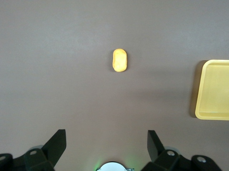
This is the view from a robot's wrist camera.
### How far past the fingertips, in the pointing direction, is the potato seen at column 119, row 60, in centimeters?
38.6

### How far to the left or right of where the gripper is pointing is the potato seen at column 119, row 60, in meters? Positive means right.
+0.025

